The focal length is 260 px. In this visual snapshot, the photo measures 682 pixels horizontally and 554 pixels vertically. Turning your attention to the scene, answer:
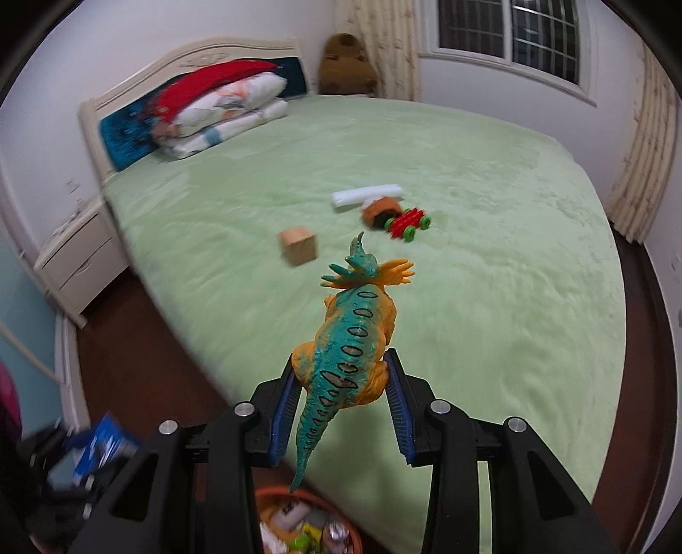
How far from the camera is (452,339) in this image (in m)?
0.221

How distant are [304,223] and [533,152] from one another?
34.17 inches

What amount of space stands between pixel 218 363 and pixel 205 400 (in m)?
0.614

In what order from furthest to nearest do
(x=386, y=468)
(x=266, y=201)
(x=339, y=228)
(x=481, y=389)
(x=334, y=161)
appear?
(x=334, y=161)
(x=266, y=201)
(x=339, y=228)
(x=481, y=389)
(x=386, y=468)

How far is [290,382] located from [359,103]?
66.13 inches

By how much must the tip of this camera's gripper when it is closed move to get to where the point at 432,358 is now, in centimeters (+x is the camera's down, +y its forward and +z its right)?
(1.7, 8.3, 7.6)

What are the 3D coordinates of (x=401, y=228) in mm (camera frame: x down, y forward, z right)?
(-89, 328, 76)

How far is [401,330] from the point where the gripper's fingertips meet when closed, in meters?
0.118

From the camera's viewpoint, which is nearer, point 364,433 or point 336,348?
point 336,348

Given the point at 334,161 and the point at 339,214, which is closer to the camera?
the point at 339,214

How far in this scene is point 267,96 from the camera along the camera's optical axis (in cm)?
102.5

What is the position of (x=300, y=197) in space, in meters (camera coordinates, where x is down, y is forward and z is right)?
(-0.174, 0.437, -0.075)

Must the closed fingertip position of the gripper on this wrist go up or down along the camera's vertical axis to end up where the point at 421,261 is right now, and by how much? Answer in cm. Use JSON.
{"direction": "up", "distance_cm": 7.8}

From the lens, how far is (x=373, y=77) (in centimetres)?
169.2

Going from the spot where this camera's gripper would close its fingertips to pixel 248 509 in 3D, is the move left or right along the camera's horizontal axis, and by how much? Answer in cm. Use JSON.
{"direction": "left", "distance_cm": 2.2}

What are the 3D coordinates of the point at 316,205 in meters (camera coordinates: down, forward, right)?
(-0.150, 0.412, -0.044)

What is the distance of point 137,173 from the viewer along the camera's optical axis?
0.891 m

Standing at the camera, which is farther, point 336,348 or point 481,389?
point 481,389

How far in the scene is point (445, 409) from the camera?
71 mm

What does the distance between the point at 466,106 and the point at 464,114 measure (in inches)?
34.35

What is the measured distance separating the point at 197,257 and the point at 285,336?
0.219 metres

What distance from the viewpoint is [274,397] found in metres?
0.082

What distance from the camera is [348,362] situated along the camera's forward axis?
0.088 meters

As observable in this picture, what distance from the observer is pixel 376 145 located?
0.633 meters

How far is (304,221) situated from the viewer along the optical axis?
1.243 feet

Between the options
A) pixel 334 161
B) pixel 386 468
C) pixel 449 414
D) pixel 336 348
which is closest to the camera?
pixel 449 414

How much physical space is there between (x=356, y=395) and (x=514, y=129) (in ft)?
4.704
